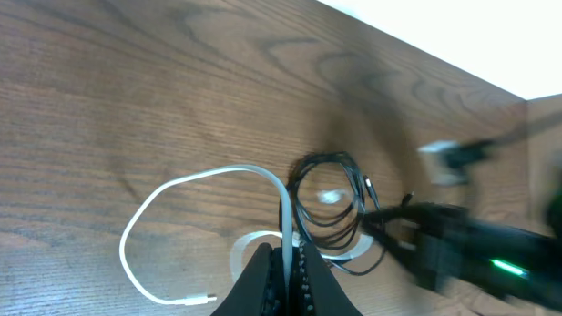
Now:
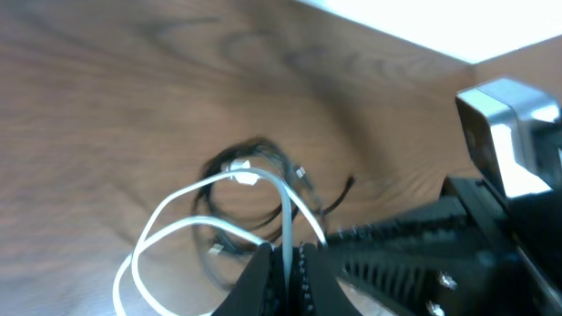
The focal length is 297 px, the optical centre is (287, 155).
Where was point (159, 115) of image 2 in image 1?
[264, 117]
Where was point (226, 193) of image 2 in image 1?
[307, 191]
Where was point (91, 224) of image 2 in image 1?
[207, 200]
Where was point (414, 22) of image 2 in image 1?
[478, 56]
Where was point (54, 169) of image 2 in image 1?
[187, 151]
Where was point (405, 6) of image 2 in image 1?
[474, 42]
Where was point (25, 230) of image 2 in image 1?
[164, 198]
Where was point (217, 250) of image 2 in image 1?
[295, 240]
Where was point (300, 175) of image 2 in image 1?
[368, 184]
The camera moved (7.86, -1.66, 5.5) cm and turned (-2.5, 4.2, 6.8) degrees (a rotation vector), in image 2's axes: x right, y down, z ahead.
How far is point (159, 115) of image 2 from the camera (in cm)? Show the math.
In image 1: (264, 117)
Lens distortion: small
Without the rotation = (264, 117) rotated by (2.5, -4.2, -6.8) degrees = (237, 108)
Disparity in x = 237 − 159 = 78 px
Pixels from centre = 237 − 287 = -50 px
Depth = (focal length × move right − pixels from centre × move ahead) / disparity = (297 × 7.86 − (-50) × 5.5) / 78 = (2334.42 − (-275)) / 78 = 2609.42 / 78 = 33.5 cm
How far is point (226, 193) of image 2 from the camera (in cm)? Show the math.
In image 1: (307, 191)
Lens distortion: small
Without the rotation = (307, 191) rotated by (2.5, -4.2, -6.8) degrees = (289, 177)
Disparity in x = 289 − 226 = 63 px
Pixels from centre = 289 − 287 = 2 px
Depth = (focal length × move right − pixels from centre × move ahead) / disparity = (297 × 7.86 − 2 × 5.5) / 63 = (2334.42 − 11) / 63 = 2323.42 / 63 = 36.9 cm
